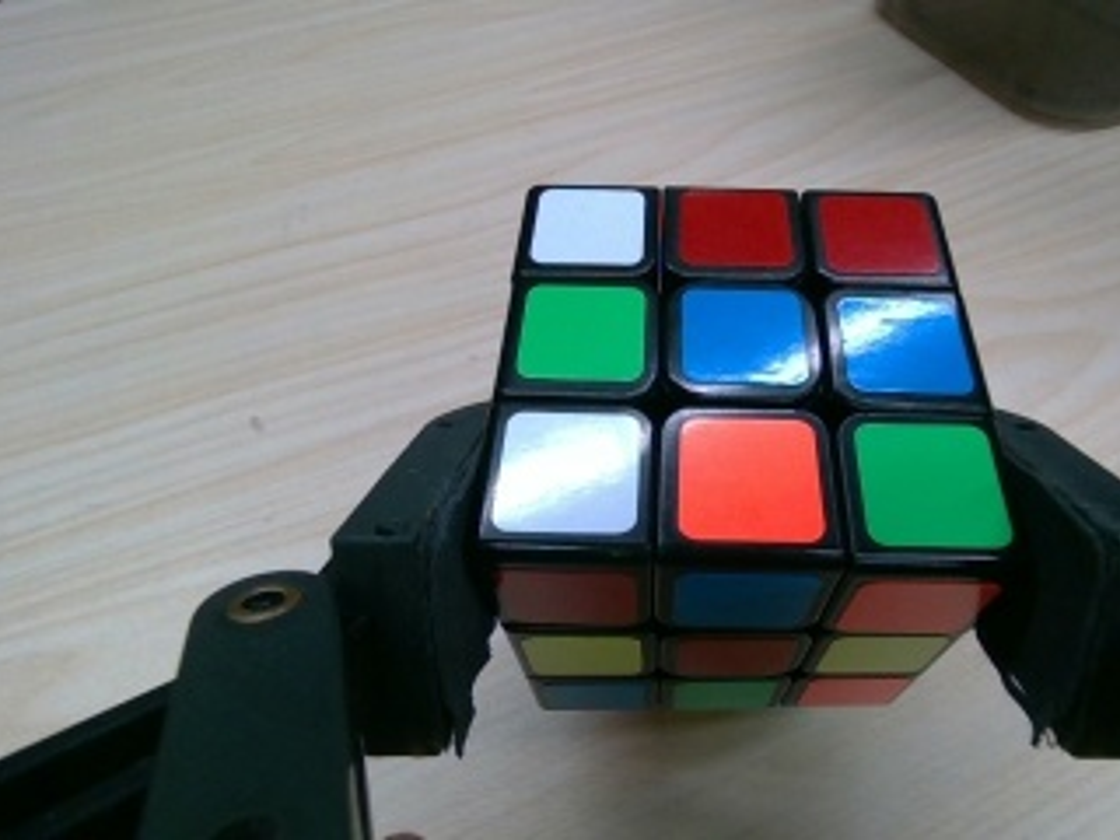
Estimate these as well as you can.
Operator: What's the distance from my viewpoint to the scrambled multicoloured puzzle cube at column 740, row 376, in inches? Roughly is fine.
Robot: 3 inches
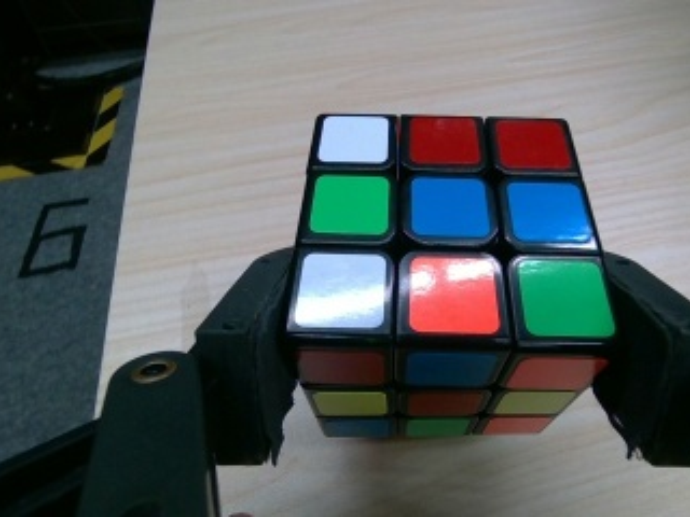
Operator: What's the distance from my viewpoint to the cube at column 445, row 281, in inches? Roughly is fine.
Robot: 3 inches
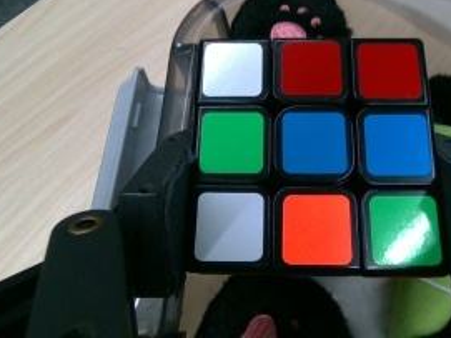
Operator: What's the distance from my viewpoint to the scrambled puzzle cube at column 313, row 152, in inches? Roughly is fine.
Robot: 3 inches
